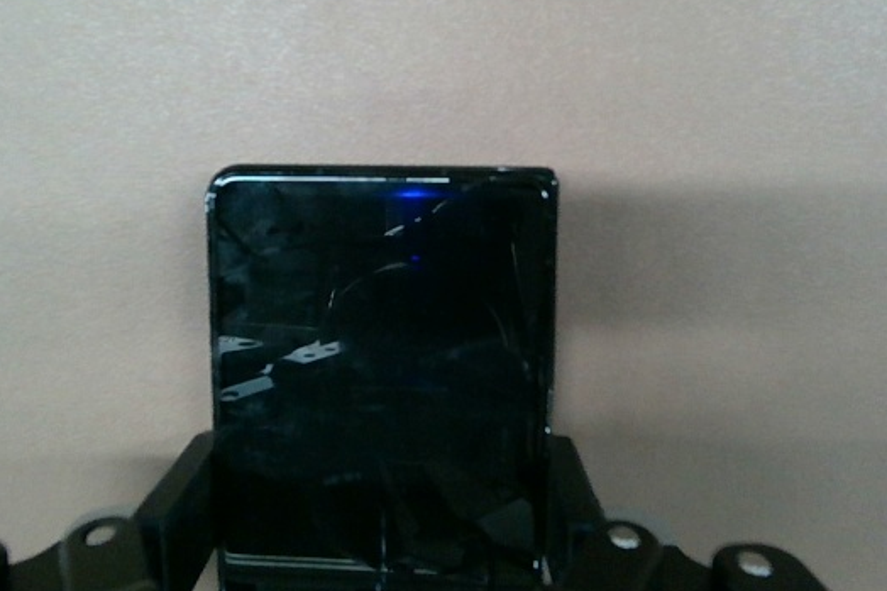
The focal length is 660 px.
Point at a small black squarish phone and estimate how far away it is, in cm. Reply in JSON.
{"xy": [383, 297], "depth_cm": 13.2}
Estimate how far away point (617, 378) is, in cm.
15.0
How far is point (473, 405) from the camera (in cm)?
13.4
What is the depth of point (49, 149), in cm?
14.0
